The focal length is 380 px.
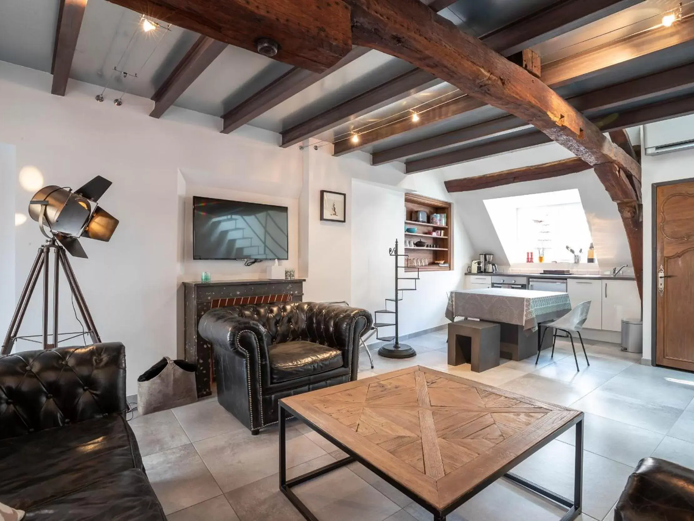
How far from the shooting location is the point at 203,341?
3.39 metres

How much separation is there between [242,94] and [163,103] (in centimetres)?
61

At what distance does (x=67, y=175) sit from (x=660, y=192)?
5.74 metres

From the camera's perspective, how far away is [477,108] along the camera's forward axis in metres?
3.14

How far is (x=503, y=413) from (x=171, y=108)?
3506 mm

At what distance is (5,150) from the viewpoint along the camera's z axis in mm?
2854

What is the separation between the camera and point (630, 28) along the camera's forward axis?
2213mm

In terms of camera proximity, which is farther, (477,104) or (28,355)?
(477,104)

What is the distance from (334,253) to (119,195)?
2.22 m

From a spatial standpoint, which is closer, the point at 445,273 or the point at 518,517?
the point at 518,517

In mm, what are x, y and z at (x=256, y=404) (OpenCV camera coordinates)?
(-618, 984, 2611)

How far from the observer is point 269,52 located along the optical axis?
1.42 meters

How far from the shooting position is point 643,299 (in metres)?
4.30

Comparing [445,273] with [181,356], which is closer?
[181,356]

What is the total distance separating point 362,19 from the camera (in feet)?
5.12

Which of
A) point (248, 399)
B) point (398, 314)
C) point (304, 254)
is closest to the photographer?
point (248, 399)

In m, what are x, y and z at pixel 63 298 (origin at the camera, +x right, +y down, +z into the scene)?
(-2.16, 0.29, 2.96)

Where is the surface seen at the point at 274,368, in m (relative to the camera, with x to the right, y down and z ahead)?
(-0.50, 0.75, 2.66)

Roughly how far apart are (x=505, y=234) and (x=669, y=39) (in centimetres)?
461

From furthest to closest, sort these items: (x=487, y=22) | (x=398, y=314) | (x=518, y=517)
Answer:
(x=398, y=314) → (x=487, y=22) → (x=518, y=517)

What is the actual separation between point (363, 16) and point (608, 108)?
9.08 feet

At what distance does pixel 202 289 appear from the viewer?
3366 millimetres

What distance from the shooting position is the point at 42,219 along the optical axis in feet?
8.26
